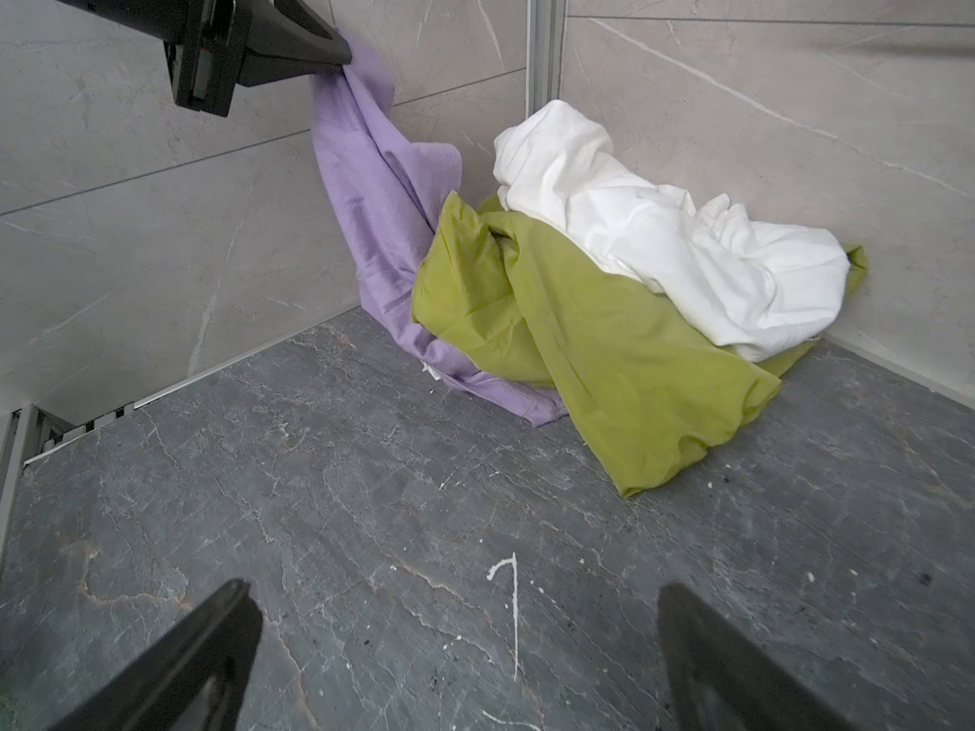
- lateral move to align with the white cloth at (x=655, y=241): Right by 0.172 metres.
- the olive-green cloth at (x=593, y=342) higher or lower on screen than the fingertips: Higher.
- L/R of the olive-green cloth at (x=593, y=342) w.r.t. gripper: Right.
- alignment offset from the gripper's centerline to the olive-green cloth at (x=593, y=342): Right by 0.111 metres, down by 0.044 metres.
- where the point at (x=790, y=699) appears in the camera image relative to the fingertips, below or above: Below.
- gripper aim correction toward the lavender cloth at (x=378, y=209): Left by 0.058 metres, up by 0.044 metres.
